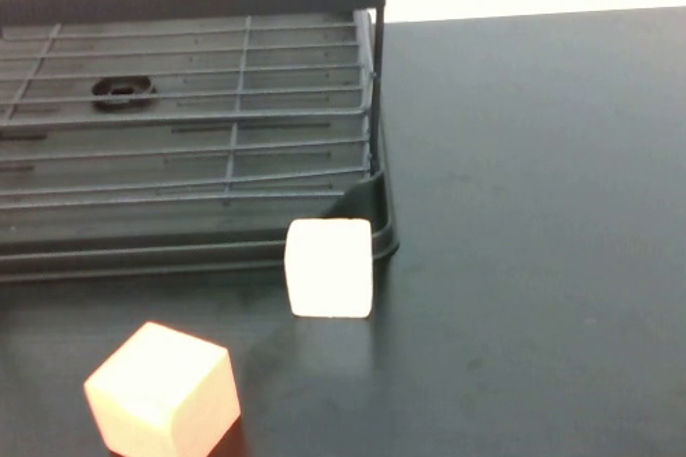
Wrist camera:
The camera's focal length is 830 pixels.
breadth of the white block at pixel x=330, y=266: 1.6 inches
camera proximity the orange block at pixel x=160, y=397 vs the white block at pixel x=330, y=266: the orange block
